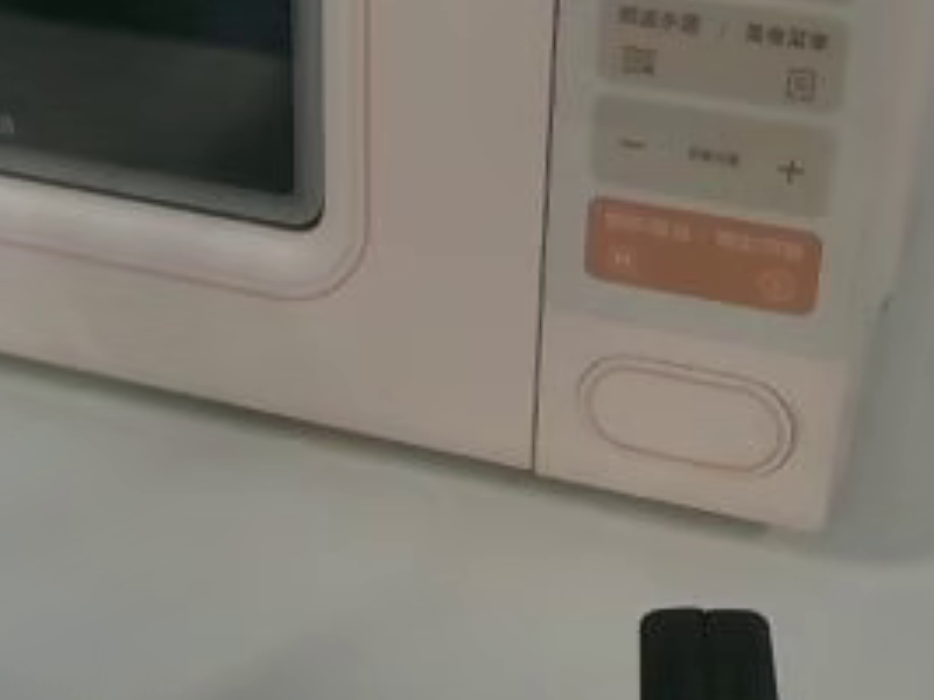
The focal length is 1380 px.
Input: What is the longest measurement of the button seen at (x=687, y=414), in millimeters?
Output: approximately 56 mm
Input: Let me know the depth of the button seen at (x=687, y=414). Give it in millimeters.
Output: approximately 361 mm
